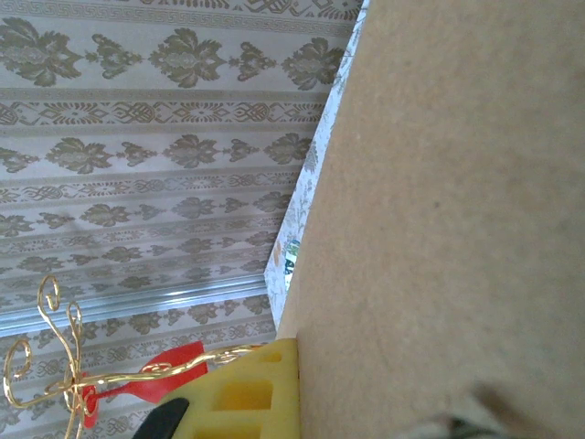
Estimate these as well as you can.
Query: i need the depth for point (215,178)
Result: 54.1 centimeters.
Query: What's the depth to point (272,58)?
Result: 38.0 centimeters.
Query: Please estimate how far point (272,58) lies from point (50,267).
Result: 56.7 centimeters.
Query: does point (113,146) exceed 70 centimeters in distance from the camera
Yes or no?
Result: No.
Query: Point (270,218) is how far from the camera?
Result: 68.7 centimeters.
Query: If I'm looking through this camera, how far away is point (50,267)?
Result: 64.9 centimeters.
